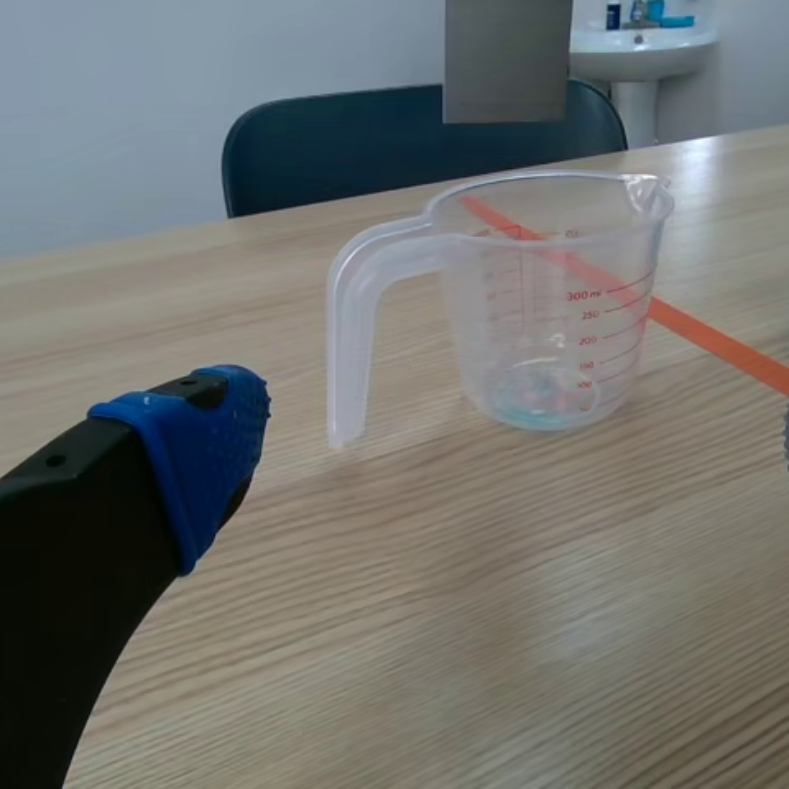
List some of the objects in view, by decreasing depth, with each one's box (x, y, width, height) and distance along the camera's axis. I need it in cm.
- white sink: [570, 26, 148, 122], 244.2 cm
- dark blue chair: [222, 81, 404, 136], 66.3 cm
- clear plastic measuring cup: [327, 173, 347, 274], 21.9 cm

